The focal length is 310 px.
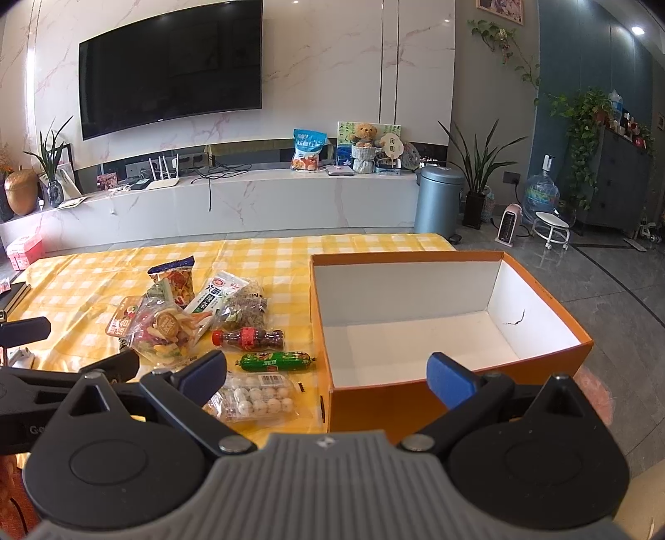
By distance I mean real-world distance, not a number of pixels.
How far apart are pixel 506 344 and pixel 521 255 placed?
147.5 centimetres

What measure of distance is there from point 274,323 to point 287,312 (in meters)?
0.033

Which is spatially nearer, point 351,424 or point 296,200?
point 351,424

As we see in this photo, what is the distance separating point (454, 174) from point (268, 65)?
3.938 ft

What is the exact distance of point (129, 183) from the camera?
1639 millimetres

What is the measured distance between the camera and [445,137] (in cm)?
176.9

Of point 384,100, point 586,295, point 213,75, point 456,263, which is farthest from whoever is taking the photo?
point 384,100

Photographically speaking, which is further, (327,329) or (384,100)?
(384,100)

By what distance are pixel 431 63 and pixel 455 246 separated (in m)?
1.160

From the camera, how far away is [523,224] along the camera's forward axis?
191.1 centimetres

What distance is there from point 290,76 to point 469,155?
4.059 ft

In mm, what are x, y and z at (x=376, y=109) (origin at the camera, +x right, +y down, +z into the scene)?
(290, -1020, 1652)

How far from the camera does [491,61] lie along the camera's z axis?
1.496 meters

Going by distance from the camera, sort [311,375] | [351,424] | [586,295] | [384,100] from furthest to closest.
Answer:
[384,100] → [586,295] → [311,375] → [351,424]

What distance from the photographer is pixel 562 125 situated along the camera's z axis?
1.676 m

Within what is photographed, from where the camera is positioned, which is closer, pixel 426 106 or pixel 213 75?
pixel 213 75

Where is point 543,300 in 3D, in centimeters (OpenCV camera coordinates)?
(27.9, 2.7, 33.3)

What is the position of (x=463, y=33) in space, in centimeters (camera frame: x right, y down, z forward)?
(88.2, -160.2, 140.8)

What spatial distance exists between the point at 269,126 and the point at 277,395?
169.8 centimetres

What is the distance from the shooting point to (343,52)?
4.759ft

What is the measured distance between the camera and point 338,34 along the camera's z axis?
138.2 centimetres

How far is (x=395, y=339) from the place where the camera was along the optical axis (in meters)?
0.425

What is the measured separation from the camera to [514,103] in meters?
1.639
